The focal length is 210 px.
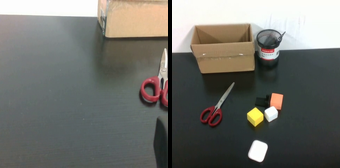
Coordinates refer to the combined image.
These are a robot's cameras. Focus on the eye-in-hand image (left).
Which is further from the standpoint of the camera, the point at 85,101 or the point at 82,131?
the point at 85,101

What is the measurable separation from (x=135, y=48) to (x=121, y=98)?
0.545ft

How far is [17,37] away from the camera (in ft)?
1.48

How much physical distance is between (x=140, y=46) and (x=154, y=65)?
2.79 inches

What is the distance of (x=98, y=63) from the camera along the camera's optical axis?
1.297ft

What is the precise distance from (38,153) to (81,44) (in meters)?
0.26

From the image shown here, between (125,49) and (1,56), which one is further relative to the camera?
(125,49)

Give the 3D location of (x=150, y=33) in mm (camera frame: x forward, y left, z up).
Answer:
(481, -150, 115)

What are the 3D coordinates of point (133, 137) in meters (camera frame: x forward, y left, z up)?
(0.271, -0.064, -0.069)

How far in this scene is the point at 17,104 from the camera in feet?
0.99

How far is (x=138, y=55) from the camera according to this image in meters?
0.43

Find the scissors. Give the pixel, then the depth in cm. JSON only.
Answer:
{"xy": [161, 89], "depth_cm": 34.0}

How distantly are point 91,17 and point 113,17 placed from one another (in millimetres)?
127

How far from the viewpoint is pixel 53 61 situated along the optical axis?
0.39m

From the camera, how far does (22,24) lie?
0.50 m

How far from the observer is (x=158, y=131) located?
102 mm

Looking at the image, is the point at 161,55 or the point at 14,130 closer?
the point at 14,130

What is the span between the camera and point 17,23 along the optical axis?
0.50 metres
